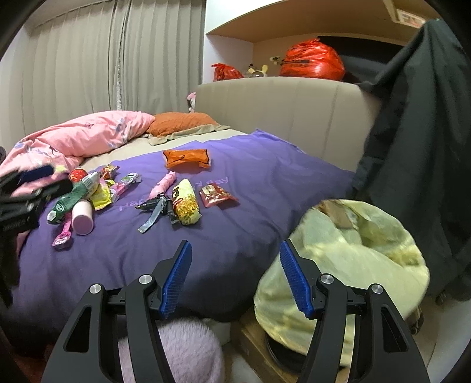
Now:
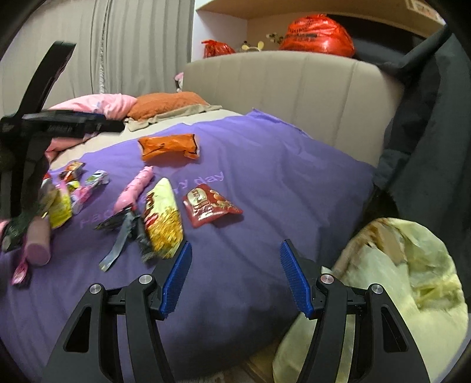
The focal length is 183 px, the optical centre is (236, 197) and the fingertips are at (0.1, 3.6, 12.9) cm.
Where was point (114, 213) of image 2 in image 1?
[149, 198]
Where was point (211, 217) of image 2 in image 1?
[217, 201]
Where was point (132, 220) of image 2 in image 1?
[164, 201]
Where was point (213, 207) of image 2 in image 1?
[219, 195]
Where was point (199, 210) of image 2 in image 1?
[210, 197]
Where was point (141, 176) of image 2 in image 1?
[167, 178]
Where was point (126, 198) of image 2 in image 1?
[158, 189]
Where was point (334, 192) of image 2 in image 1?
[311, 190]
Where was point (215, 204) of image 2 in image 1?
[220, 194]
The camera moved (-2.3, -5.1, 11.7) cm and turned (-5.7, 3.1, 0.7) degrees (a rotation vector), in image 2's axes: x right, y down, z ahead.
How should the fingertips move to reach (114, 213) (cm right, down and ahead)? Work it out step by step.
Same point in image 1: (149, 198)
Lens distortion: too large to triangulate
Depth by eye ≈ 22.5 cm
Right of the camera ≈ -18.0 cm
Down from the camera ≈ 2.3 cm
From the fingertips = (right, down, depth) - fingertips = (-18.0, 2.3, 22.5) - (0.1, 3.6, 12.9) = (-18.1, -1.3, 9.6) cm
Between the fingers? no
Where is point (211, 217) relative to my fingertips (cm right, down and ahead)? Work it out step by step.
Same point in image 1: (217, 201)
Lens distortion: small
Without the rotation = (217, 201) rotated by (5.7, -3.1, -0.7) degrees = (207, 183)
Disparity in y = 183 - 217 = -34 px
Pixels from centre = 183 - 197 = -14 px
Depth = (focal length × move down - pixels from centre × move ahead) / disparity = (183 × (-5.1) - (-14) × 11.7) / (-34) = (-933.3 - (-163.8)) / (-34) = -769.5 / (-34) = 22.6 cm
Right of the camera = (x - centre x) × depth / focal length = (211 - 236) × 22.6 / 183 = -3.1 cm
Down from the camera = (y - centre y) × depth / focal length = (217 - 197) × 22.6 / 183 = 2.5 cm
From the fingertips = (right, down, depth) - fingertips = (-3.1, 2.5, 22.6) - (0.1, 3.6, 12.9) = (-3.2, -1.1, 9.7) cm
Between the fingers? no
